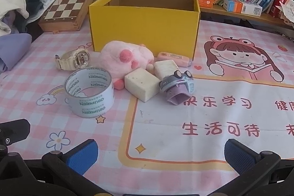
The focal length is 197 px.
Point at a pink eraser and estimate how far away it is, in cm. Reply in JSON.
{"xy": [173, 57], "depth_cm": 42.0}
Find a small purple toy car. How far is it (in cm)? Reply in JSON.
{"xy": [177, 86], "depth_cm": 31.3}
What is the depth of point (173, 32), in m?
0.400
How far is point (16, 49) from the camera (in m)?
0.399
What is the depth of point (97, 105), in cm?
29.6
